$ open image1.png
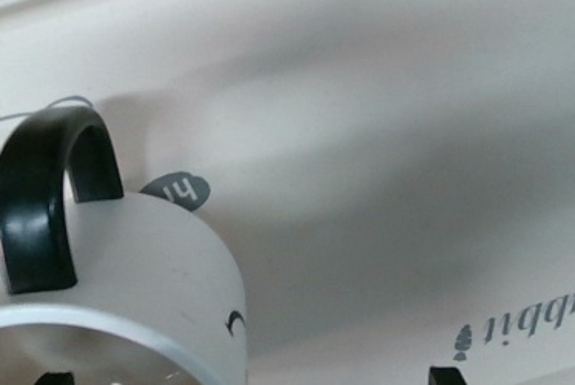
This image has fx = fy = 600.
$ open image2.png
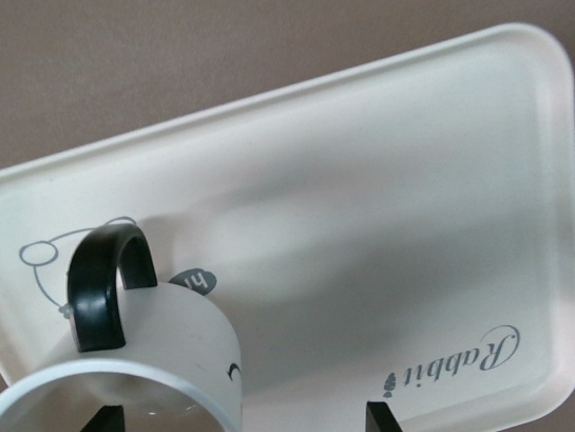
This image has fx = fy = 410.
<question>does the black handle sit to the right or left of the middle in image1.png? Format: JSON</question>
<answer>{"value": "left"}</answer>
